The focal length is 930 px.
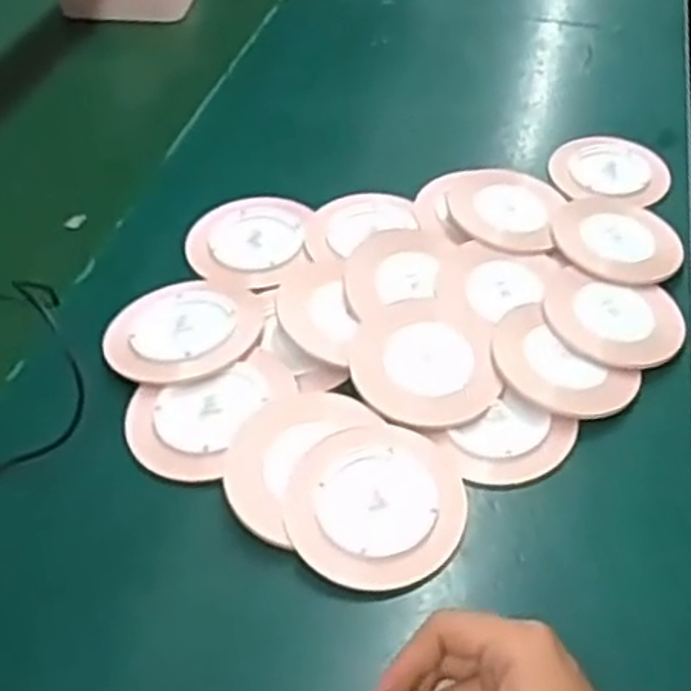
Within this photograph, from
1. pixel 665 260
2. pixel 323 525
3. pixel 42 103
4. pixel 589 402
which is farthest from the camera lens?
pixel 42 103

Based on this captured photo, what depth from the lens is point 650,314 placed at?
616 mm

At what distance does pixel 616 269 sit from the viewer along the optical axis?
0.653 m

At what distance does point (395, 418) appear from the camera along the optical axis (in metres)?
0.580

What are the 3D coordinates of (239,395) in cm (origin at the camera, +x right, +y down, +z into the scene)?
(-6.3, 2.9, 59.9)

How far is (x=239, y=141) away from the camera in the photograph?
34.30 inches

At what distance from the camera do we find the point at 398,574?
1.710ft

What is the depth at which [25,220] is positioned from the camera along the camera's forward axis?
749 mm

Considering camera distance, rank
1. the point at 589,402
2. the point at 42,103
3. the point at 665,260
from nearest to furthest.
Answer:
the point at 589,402
the point at 665,260
the point at 42,103

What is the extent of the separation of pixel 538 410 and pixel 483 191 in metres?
0.207

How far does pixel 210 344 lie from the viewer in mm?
628

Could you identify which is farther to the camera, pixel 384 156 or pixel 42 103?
pixel 384 156

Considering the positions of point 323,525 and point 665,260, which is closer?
point 323,525

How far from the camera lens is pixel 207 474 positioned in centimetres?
56.1

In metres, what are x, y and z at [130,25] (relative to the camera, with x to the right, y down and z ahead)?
(-0.215, -0.327, 0.959)

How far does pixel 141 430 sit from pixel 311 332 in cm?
11.8

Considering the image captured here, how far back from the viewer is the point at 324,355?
0.609m

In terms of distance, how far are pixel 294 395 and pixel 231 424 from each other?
0.041 m

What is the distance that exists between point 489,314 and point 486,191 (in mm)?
129

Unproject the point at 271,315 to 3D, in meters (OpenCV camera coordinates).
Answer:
(-0.047, -0.022, 0.638)

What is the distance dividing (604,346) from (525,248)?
0.107 metres

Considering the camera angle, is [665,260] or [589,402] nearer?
[589,402]

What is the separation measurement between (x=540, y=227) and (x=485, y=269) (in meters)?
0.067
